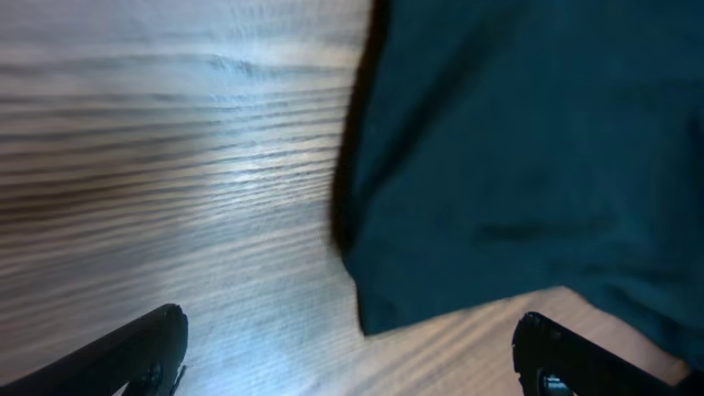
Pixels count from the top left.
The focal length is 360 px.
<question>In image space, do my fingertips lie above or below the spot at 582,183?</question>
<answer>In the frame, the fingertips are below the spot at 582,183.</answer>
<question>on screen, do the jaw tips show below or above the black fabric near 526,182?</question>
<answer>The jaw tips appear below the black fabric near 526,182 in the photo.</answer>
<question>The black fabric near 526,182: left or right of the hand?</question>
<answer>Right.</answer>
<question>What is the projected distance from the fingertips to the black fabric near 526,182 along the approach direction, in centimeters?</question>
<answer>Roughly 13.7 centimeters ahead of the tips.</answer>
